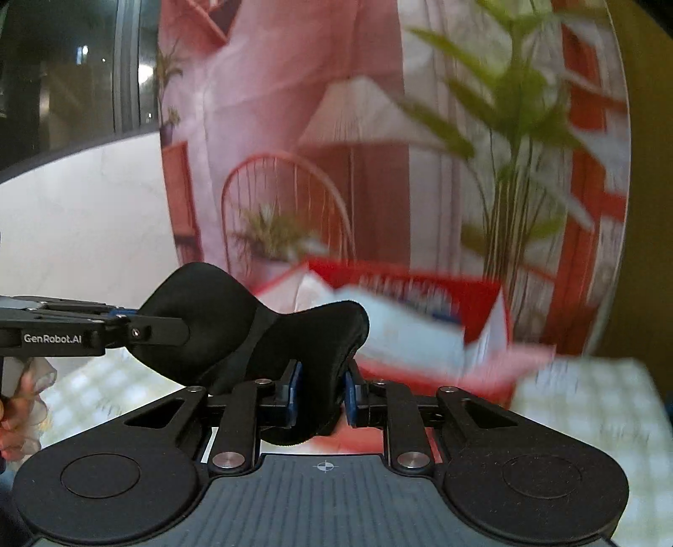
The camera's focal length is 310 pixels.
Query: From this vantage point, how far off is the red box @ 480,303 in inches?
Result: 15.7 inches
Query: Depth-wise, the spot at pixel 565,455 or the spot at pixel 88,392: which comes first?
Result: the spot at pixel 565,455
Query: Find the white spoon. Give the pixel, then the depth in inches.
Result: There isn't a white spoon in this view.
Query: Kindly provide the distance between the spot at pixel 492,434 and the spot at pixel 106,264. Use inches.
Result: 51.8 inches
